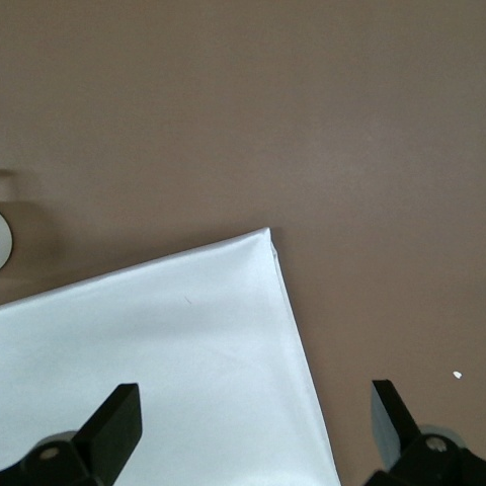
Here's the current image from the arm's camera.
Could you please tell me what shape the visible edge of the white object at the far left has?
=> Rounded, like a circular arc
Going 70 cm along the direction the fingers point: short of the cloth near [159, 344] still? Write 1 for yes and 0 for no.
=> 0
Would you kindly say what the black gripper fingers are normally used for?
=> Grasping and holding objects
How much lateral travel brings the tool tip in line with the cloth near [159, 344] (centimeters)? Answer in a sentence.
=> The horizontal offset in the image from the tool tip to the cloth near [159, 344] is 13.1 cm to the left.
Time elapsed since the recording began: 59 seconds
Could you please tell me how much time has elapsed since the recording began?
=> 59 seconds
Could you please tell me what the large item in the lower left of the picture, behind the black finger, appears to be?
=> A folded white cloth
